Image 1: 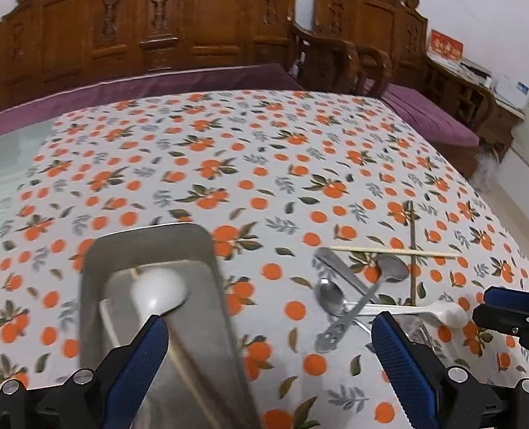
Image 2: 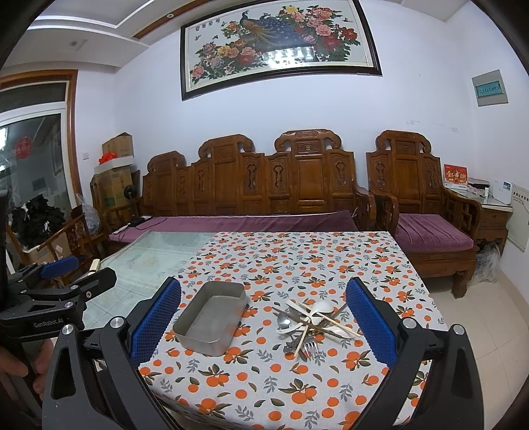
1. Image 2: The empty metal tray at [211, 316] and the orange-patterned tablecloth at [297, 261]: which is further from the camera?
The orange-patterned tablecloth, it's more distant.
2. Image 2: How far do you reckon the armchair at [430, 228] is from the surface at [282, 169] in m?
Close to 1.171 m.
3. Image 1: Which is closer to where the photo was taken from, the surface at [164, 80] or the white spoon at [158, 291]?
the white spoon at [158, 291]
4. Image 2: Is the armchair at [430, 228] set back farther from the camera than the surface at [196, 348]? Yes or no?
yes
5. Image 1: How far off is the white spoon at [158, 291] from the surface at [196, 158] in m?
My estimate is 0.243 m.
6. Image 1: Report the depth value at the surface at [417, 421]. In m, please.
Looks like 0.060 m.
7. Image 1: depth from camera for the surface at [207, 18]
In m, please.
Maybe 1.010 m.
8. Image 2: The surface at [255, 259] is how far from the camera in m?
About 0.750 m from the camera.
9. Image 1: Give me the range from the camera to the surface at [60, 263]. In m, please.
Close to 0.265 m.
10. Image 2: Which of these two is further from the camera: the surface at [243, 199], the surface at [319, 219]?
That would be the surface at [243, 199].
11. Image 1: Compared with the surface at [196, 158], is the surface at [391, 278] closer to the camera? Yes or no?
yes
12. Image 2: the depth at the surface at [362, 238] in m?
Estimated at 0.805 m.
